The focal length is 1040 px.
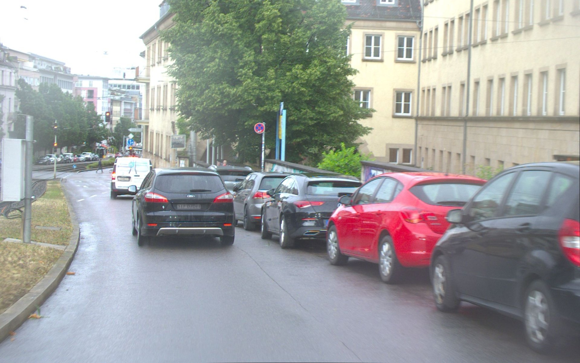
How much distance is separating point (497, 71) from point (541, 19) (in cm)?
700

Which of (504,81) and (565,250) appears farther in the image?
(504,81)

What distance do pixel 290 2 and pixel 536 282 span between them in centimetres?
3898

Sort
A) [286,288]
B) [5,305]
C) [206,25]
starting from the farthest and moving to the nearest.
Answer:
1. [206,25]
2. [286,288]
3. [5,305]

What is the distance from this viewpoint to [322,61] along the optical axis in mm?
46739

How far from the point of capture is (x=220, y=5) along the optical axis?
44.9 m

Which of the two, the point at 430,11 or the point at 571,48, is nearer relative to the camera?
the point at 571,48

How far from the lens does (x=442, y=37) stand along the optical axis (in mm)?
67766

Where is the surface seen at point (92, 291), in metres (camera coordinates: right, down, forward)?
(-2.46, 1.41, 12.99)

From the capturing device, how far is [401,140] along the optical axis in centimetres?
7293

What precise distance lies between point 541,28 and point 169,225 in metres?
29.7

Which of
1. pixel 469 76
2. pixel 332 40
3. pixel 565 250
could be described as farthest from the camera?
pixel 469 76

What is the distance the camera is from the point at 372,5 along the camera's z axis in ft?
239

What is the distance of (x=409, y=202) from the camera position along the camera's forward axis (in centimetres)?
1356

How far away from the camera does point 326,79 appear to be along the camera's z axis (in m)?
46.9

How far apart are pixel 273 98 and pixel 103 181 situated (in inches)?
324

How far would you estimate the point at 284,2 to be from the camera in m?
49.4

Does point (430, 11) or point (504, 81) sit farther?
point (430, 11)

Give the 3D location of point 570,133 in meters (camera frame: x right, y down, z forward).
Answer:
(10.72, -1.67, 39.29)

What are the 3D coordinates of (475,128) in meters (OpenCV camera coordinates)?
(10.18, -2.63, 56.08)

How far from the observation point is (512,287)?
8777 millimetres

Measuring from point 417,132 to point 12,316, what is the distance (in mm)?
64448

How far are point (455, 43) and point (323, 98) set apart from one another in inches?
771
